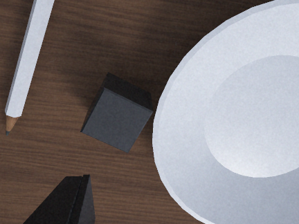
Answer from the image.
closer one (the plate at (x=266, y=114), the block at (x=118, y=113)): the block
estimated depth of the pencil at (x=36, y=28): 15.4 cm
pixel (x=298, y=219) depth from viewpoint: 19.9 cm
d(the block at (x=118, y=113), the plate at (x=266, y=114)): 9.1 cm
